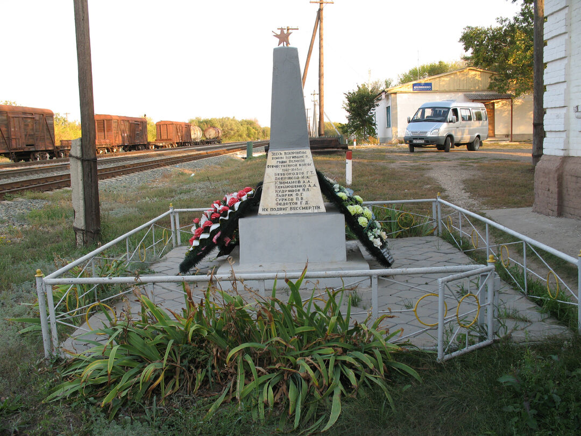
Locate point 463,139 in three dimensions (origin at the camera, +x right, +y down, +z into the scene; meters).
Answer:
(7.89, -3.57, 22.31)

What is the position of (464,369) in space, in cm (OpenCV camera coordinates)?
(123, 107, 345)

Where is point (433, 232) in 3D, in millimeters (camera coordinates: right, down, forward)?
(2356, 244, 8070)

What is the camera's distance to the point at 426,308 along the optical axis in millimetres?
4723

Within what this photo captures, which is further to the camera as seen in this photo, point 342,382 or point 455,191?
point 455,191

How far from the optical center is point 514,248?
22.5 ft

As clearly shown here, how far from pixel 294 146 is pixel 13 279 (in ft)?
12.4

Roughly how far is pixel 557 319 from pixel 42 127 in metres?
27.9

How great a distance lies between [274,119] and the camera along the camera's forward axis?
19.9 ft

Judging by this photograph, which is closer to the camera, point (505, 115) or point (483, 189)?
point (483, 189)

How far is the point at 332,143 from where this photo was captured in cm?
2291

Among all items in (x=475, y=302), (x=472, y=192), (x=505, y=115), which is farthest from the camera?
(x=505, y=115)

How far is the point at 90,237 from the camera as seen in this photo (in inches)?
302

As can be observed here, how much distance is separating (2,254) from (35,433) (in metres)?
4.83

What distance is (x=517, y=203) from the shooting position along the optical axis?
938cm

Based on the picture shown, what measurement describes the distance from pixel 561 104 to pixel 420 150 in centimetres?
1564

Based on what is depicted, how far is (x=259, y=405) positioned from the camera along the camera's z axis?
3.12 m

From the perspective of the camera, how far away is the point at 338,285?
5.43 metres

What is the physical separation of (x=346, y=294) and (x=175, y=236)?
3901 millimetres

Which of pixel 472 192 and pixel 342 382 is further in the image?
pixel 472 192

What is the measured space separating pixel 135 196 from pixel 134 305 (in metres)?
9.04

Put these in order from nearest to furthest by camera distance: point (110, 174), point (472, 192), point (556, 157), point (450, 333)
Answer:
point (450, 333) < point (556, 157) < point (472, 192) < point (110, 174)

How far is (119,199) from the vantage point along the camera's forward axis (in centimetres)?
1295
